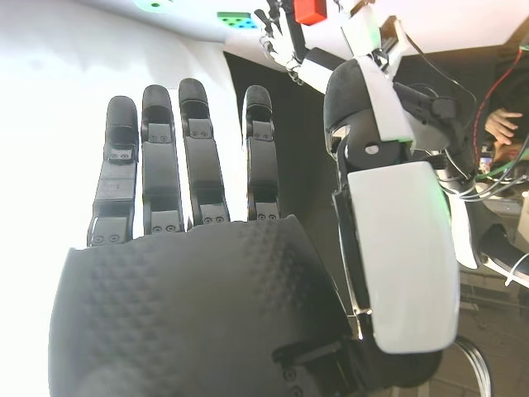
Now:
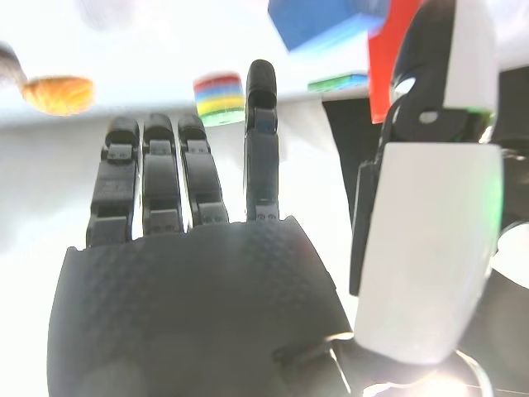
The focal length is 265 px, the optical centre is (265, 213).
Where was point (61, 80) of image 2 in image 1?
out of view
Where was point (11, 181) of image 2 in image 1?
out of view
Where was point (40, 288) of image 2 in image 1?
out of view
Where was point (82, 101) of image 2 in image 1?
out of view
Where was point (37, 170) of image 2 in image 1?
out of view
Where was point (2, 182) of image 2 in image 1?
out of view
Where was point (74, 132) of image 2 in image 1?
out of view
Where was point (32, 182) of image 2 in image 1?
out of view
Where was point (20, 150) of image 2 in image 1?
out of view
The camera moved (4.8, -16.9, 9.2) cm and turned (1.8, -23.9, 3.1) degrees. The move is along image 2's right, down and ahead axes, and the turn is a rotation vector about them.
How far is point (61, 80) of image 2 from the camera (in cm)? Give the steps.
In image 1: out of view, so can't triangulate
Estimated depth ≈ 19.7 cm
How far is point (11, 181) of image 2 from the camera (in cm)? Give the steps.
In image 1: out of view, so can't triangulate
Estimated depth ≈ 30.5 cm
